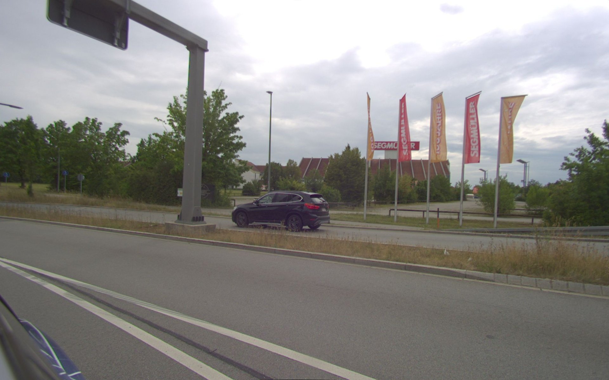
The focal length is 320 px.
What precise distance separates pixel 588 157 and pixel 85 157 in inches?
1743

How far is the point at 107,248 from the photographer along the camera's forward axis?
27.6 ft

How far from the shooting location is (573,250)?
17.7ft

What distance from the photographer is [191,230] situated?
10.2 metres

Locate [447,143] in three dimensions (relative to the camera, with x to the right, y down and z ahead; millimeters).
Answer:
(9005, -2671, 19270)

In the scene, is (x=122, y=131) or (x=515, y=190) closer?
(x=515, y=190)

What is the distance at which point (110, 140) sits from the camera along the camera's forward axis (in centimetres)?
3713

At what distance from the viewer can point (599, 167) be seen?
19.2m

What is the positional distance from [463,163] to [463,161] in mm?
154

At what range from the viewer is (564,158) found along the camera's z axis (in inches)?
810

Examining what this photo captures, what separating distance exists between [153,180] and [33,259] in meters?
22.1

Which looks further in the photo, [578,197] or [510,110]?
[578,197]

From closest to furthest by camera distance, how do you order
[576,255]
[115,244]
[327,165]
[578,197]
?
[576,255], [115,244], [578,197], [327,165]

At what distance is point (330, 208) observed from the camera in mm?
11761

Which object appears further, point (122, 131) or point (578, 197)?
point (122, 131)

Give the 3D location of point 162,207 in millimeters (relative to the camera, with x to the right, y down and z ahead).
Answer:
(-9597, 1253, 22092)

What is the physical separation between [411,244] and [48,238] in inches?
453

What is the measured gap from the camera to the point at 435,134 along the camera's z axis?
19.9m

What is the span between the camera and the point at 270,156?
71.8 ft

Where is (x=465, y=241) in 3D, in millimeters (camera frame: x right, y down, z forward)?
(5239, 1606, 10022)

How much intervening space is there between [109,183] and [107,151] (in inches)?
148

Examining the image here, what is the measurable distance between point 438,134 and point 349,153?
2607 cm

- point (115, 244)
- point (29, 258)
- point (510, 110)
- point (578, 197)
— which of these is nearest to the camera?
point (29, 258)
